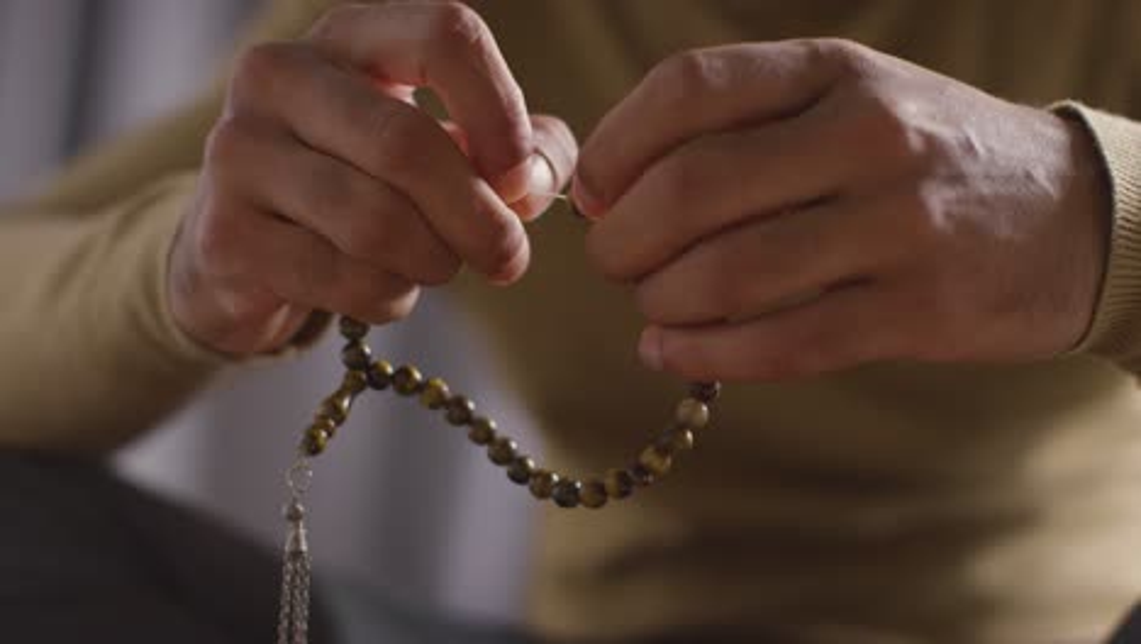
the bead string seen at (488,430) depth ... 0.63 metres.
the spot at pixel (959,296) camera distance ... 0.55 metres.
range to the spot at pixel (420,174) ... 0.57 metres.
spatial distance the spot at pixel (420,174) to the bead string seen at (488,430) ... 0.09 metres.
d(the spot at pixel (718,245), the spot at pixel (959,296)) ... 0.06 metres.
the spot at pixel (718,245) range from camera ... 0.55 metres.
